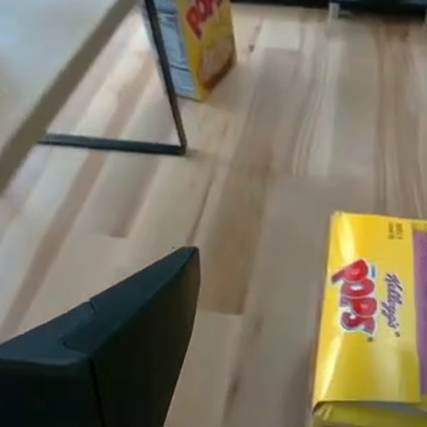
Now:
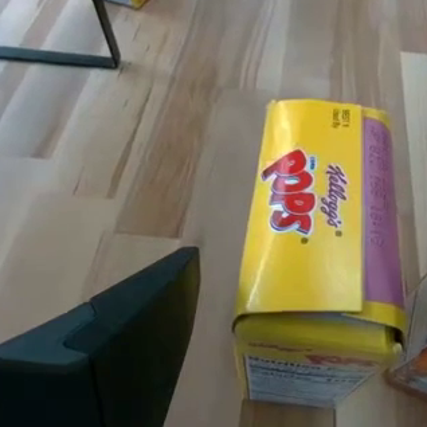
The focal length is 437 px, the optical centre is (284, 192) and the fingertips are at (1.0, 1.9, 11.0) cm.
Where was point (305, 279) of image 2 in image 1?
[372, 373]
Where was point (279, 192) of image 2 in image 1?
[347, 296]
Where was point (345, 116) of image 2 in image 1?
[399, 229]
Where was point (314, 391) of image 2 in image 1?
out of view
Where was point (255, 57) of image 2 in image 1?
[306, 144]
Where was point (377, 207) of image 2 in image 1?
out of view
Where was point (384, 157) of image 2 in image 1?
out of view
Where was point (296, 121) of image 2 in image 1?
[358, 233]
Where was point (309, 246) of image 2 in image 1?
[374, 344]
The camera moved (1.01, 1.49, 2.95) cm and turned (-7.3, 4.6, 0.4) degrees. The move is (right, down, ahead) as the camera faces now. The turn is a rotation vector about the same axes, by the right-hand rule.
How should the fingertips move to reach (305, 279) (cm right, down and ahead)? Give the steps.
In image 1: (372, 373)
Lens distortion: small
With the camera's turn undone = (372, 373) rotated by (7.3, -4.6, -0.4) degrees = (334, 308)
Parallax in x = 334 − 305 = 29 px
Pixels from centre = 334 − 284 = 50 px
Depth = (focal length × move right − pixels from centre × move ahead) / parallax = (437 × 1.01 − 50 × 2.95) / 29 = (441.37 − 147.5) / 29 = 293.87 / 29 = 10.1 cm
Right of the camera = (x − centre x) × depth / focal length = (305 − 284) × 10.1 / 437 = 0.5 cm
Down from the camera = (y − centre y) × depth / focal length = (279 − 192) × 10.1 / 437 = 2.0 cm
From the fingertips = (right, down, depth) − fingertips = (0.5, 2.0, 10.1) − (1.0, 1.9, 11.0) = (-0.5, 0.1, -0.9) cm
Is that point where the fingertips would close? yes
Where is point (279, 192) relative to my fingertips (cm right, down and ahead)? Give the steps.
In image 1: (347, 296)
Lens distortion: small
With the camera's turn undone = (347, 296) rotated by (7.3, -4.6, -0.4) degrees = (311, 238)
Parallax in y = 238 − 192 = 46 px
Pixels from centre = 238 − 192 = 46 px
Depth = (focal length × move down − pixels from centre × move ahead) / parallax = (437 × 1.49 − 46 × 2.95) / 46 = (651.13 − 135.7) / 46 = 515.43 / 46 = 11.2 cm
Right of the camera = (x − centre x) × depth / focal length = (279 − 284) × 11.2 / 437 = -0.1 cm
Down from the camera = (y − centre y) × depth / focal length = (192 − 192) × 11.2 / 437 = 0.0 cm
From the fingertips = (right, down, depth) − fingertips = (-0.1, 0.0, 11.2) − (1.0, 1.9, 11.0) = (-1.1, -1.9, 0.2) cm
Is that point where the fingertips would close? maybe
